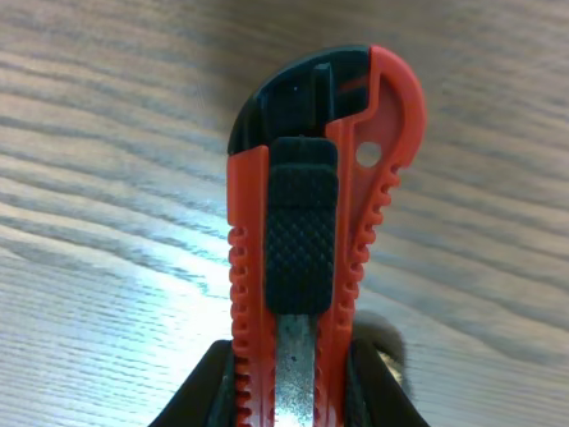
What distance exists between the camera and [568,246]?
172 millimetres

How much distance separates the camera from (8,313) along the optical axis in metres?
0.177

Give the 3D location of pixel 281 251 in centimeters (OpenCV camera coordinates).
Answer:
(0.0, 0.7, 7.8)

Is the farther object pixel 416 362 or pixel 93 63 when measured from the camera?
pixel 416 362

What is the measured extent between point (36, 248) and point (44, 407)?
0.078 metres

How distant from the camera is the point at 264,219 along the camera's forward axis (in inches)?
3.12

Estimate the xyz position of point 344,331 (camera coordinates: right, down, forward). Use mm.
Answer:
(12, 24, 83)

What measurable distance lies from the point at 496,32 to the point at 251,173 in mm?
125

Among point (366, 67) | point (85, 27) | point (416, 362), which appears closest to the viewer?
point (366, 67)

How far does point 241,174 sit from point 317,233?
1.8 centimetres

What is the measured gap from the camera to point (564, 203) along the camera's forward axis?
16.8cm

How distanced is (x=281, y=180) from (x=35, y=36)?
0.130 metres

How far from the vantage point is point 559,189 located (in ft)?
0.545

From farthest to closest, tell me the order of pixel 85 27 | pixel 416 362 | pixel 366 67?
pixel 416 362, pixel 85 27, pixel 366 67

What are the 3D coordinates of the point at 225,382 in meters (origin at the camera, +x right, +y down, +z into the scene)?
(-0.011, 0.031, 0.076)

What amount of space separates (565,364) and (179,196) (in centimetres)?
18.6

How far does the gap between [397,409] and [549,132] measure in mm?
144

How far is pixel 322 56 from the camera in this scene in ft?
0.248

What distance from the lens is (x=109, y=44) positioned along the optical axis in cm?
15.1

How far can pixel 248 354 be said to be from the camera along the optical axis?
0.274ft

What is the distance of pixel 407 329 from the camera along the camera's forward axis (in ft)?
0.593

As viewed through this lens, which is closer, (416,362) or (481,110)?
(481,110)

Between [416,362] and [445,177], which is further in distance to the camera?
[416,362]
